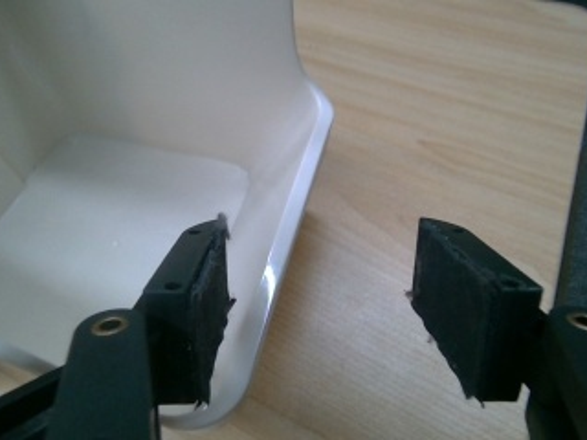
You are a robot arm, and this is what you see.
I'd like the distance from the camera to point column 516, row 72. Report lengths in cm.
~26.8 centimeters.
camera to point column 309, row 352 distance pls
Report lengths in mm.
~164 millimeters.
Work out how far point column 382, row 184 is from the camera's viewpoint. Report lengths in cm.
~21.5 centimeters.
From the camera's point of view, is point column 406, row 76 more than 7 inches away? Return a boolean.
True
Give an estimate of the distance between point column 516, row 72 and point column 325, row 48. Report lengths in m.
~0.131 meters.
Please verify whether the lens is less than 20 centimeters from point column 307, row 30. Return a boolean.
False
